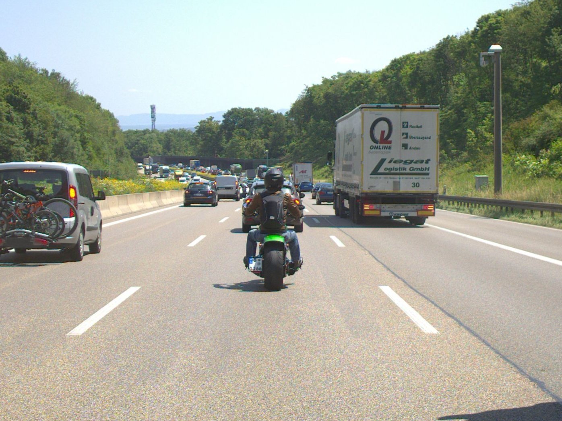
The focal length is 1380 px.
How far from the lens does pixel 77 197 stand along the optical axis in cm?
2521

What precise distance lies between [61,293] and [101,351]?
634cm

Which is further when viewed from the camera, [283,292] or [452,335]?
[283,292]

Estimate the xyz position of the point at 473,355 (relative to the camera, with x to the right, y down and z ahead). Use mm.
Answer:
(1667, 1249, 11940)

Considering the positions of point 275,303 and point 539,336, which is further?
point 275,303

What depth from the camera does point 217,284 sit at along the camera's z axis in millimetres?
20199

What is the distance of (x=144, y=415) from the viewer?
8.96 meters

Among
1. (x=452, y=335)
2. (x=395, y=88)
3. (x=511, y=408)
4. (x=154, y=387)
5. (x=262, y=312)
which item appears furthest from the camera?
(x=395, y=88)

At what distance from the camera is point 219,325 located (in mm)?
14507

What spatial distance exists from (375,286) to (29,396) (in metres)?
10.6

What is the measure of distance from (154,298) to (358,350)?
5783 millimetres

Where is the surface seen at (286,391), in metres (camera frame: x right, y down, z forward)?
(0.04, 1.30, 9.98)

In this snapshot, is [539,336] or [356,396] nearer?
[356,396]

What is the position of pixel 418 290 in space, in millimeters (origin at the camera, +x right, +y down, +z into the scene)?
(1900, 1107, 19058)

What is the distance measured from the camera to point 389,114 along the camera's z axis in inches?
1738

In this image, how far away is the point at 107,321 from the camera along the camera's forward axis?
48.7ft

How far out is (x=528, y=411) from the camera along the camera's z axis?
9.16m

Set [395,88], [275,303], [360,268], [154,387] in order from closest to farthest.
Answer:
[154,387], [275,303], [360,268], [395,88]

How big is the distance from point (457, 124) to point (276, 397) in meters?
35.1

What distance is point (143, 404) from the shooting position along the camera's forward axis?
9420mm

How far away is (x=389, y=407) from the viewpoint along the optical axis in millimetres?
9227

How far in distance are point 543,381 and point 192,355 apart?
3.13m

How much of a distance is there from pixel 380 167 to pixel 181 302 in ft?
90.5
